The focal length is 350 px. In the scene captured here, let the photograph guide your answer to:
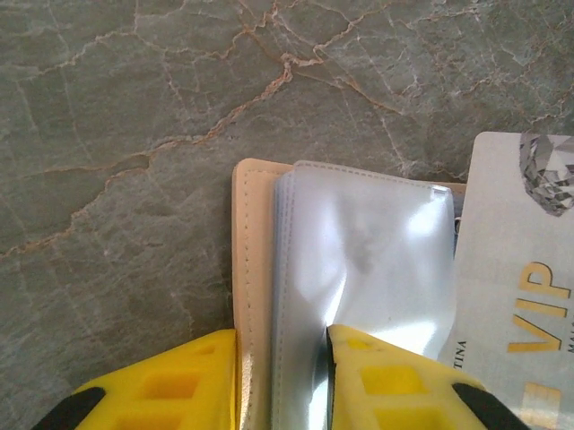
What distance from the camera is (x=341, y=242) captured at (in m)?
0.098

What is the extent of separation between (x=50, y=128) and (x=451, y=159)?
0.423 feet

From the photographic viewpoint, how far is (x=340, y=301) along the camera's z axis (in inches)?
3.78

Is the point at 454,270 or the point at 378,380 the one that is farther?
the point at 454,270

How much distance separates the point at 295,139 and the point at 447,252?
0.193ft

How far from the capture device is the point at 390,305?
10.2 cm

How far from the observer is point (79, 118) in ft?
0.307

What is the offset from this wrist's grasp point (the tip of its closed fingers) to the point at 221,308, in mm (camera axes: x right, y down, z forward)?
(-18, -9, 6)

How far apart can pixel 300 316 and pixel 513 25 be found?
0.152m

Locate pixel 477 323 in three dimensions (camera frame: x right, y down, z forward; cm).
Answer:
(5.8, 3.2, 10.4)

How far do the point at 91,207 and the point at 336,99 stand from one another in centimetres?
8.2

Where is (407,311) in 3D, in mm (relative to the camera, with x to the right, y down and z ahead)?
(37, 28, 103)

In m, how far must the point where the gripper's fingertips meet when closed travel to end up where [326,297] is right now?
0.016

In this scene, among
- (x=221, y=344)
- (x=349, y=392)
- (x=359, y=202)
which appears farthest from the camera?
(x=359, y=202)

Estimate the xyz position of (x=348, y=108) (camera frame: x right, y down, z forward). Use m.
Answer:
(0.022, -0.036, 0.119)

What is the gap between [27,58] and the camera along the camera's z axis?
0.091 m

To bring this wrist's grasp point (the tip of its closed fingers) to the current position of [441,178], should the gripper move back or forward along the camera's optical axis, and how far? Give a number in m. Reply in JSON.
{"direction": "forward", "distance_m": 0.034}

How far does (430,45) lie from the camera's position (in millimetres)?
133

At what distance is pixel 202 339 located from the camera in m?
0.083

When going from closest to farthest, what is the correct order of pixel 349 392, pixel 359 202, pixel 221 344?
pixel 349 392 < pixel 221 344 < pixel 359 202

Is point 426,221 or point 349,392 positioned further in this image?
point 426,221

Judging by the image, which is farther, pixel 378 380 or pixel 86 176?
pixel 86 176

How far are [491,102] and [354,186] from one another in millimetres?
82

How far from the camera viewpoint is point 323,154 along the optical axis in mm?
114

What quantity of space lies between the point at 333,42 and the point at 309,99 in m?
0.024

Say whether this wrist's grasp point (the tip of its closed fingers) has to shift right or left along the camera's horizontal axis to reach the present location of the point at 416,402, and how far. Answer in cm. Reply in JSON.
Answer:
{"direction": "right", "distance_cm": 2.1}

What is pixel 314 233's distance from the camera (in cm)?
9.5
